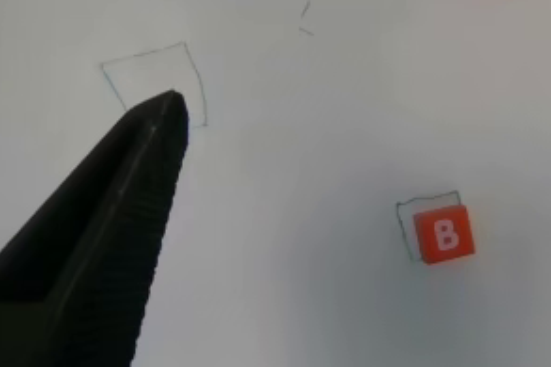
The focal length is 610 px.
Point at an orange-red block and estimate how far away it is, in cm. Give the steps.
Pixel: (442, 224)
Endpoints: (418, 240), (471, 228)
Size in the image = sqrt((471 - 418)^2 + (240 - 228)^2) = 54 px
Actual size ≈ 3.3 cm
Depth = focal length * actual size / size in the image = 610 * 3.3 / 54 = 37.3 cm
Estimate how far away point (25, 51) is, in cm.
33.8
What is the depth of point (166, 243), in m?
0.345
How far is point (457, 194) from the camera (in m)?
0.375
